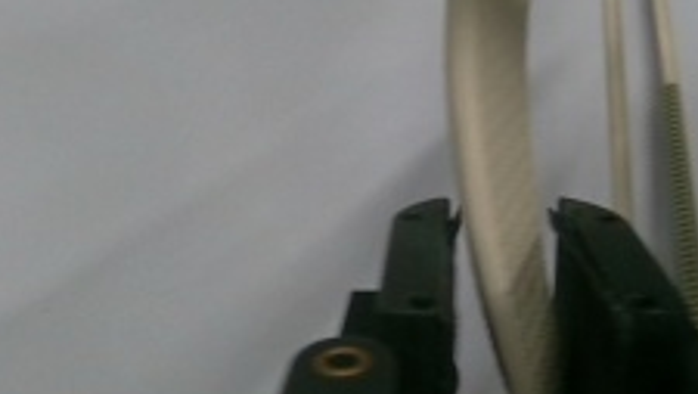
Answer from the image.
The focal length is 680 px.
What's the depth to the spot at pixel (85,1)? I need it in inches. I'd say 7.6 inches.
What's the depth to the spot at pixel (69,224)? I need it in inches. I'd say 6.2 inches.
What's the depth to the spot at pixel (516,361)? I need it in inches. I'd say 3.4 inches.
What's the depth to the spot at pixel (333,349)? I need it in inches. I'd say 2.9 inches.
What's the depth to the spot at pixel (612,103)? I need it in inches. I'd say 8.1 inches.
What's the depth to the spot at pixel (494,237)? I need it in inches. I'd say 3.4 inches.
